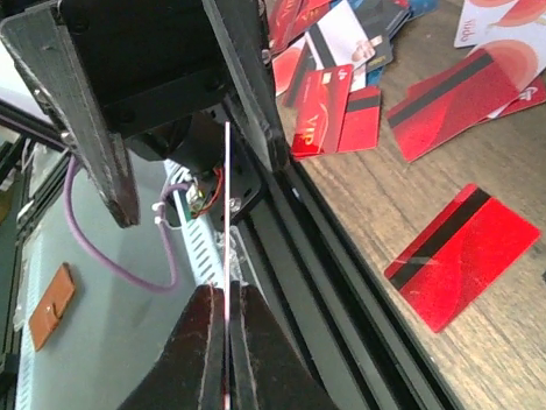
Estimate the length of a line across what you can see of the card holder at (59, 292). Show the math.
Physical span ≈ 10.8 cm
Endpoints: (32, 340), (70, 275)
Apparent span = √((70 - 32)² + (340 - 275)²) = 75 px
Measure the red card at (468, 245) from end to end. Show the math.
Physical span ≈ 8.5 cm
Endpoints: (410, 304), (507, 207)
Apparent span = √((507 - 410)² + (304 - 207)²) = 137 px
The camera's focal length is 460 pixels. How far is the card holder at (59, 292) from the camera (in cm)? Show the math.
Depth = focal length × physical span / apparent span = 460 × 10.8 / 75 = 66.2 cm
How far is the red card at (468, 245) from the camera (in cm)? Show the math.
Depth = focal length × physical span / apparent span = 460 × 8.5 / 137 = 28.5 cm
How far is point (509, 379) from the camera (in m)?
0.237
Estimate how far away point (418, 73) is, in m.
0.366
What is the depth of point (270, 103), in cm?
12.8
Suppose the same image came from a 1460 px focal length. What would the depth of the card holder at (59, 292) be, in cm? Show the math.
Depth = focal length × physical span / apparent span = 1460 × 10.8 / 75 = 210.2 cm
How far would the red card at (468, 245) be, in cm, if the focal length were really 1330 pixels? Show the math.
Depth = focal length × physical span / apparent span = 1330 × 8.5 / 137 = 82.5 cm
